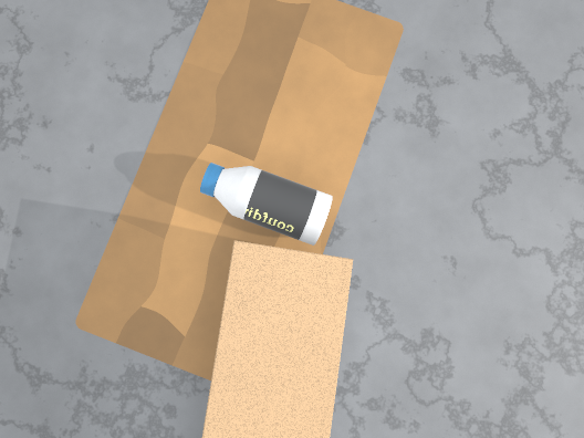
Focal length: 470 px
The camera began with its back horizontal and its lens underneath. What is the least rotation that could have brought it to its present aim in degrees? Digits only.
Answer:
8
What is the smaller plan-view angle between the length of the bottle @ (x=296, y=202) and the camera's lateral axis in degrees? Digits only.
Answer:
20
